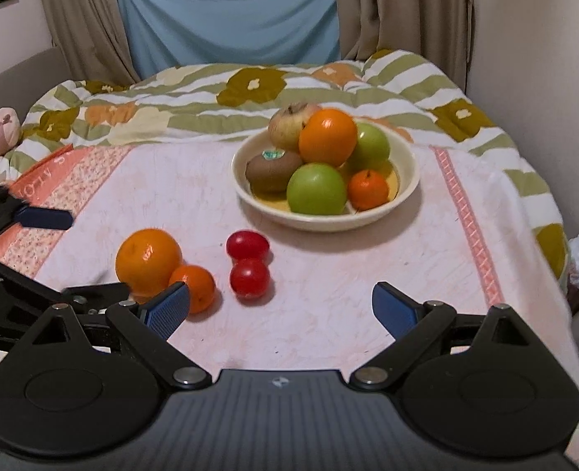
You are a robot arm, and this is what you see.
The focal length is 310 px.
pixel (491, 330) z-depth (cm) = 7
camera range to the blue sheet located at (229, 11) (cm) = 122
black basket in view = NO.
